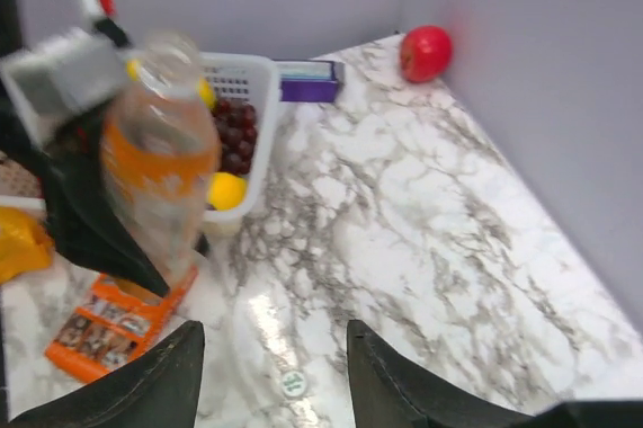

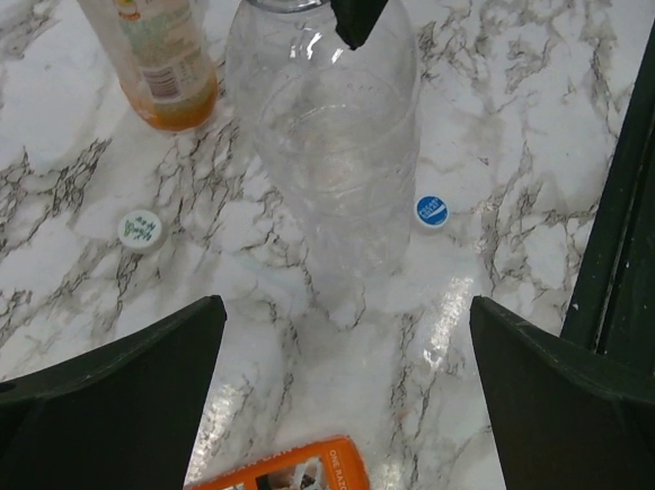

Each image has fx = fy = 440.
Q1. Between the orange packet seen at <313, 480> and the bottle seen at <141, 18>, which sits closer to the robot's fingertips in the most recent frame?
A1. the orange packet

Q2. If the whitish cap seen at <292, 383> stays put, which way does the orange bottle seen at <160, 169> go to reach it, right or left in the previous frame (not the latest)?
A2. right

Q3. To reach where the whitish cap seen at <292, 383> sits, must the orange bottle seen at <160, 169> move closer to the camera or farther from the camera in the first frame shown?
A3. farther

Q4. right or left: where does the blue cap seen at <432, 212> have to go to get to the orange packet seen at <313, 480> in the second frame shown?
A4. left

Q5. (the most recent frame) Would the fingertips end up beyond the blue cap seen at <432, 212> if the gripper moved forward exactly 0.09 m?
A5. no

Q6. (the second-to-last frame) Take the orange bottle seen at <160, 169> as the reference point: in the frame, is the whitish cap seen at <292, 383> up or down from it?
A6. down

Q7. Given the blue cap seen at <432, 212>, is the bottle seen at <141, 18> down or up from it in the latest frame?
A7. up

